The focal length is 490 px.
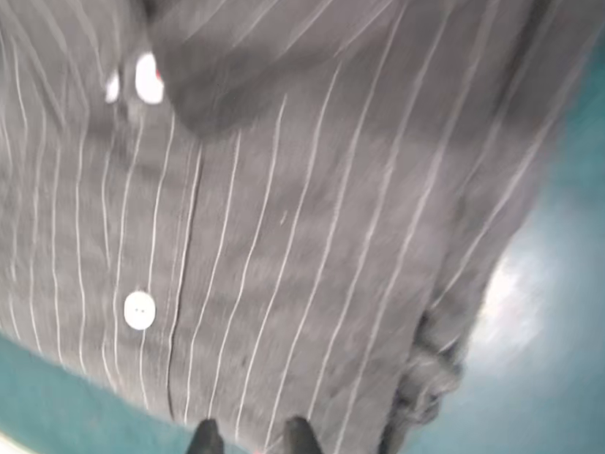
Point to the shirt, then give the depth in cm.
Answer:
[249, 159], 14.9 cm

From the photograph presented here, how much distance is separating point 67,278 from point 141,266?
0.126 ft

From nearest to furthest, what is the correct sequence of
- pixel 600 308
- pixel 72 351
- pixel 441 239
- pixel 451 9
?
pixel 451 9 < pixel 441 239 < pixel 600 308 < pixel 72 351

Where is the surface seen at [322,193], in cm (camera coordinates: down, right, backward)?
(-1.0, 0.5, -14.7)

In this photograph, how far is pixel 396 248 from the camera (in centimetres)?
14.8

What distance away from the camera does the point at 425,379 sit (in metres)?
0.176

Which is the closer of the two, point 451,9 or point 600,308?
point 451,9

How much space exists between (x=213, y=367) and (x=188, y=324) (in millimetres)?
17

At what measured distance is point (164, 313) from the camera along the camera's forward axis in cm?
18.0

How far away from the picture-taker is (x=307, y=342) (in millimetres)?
166

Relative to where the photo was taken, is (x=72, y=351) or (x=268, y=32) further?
(x=72, y=351)

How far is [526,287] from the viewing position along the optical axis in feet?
0.601

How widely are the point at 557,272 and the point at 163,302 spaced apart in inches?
5.30

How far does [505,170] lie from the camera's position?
5.89 inches

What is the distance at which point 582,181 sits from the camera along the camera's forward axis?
16.5 centimetres

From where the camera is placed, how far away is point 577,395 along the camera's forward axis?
19.4cm

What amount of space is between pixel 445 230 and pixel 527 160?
0.030 m

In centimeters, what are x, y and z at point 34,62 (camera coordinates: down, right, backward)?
(-5.6, -9.8, -16.3)
